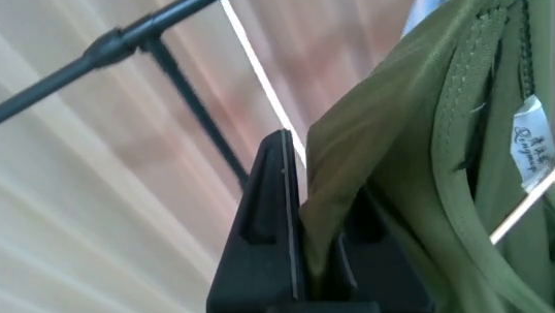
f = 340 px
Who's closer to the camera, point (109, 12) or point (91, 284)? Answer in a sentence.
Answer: That's point (109, 12).
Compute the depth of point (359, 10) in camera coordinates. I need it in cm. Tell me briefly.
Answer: Looks like 62.9 centimeters.
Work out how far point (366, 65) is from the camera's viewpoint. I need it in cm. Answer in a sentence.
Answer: That's 71.3 centimeters.
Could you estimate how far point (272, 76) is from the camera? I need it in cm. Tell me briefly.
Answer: Somewhere near 66.0 centimeters.
